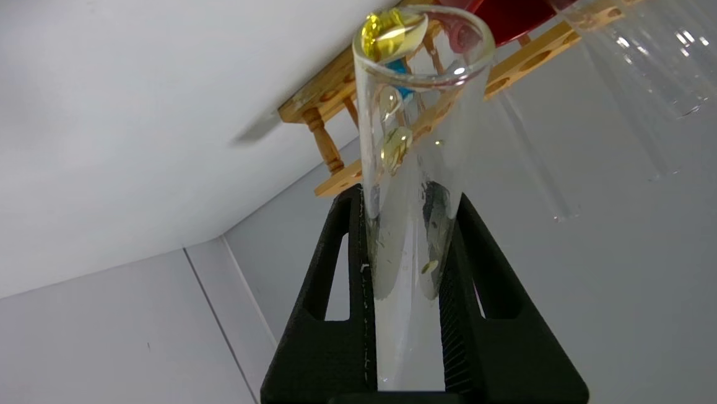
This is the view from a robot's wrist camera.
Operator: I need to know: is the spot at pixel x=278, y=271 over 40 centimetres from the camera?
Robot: yes
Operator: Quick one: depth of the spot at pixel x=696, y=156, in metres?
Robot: 0.388 metres
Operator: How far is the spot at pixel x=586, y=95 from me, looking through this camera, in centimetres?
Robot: 42.7 centimetres
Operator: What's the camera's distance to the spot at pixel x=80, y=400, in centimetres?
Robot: 47.6 centimetres
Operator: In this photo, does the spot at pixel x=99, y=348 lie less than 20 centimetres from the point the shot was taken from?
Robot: no
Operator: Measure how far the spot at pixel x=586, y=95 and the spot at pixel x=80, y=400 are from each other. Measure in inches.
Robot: 26.5 inches
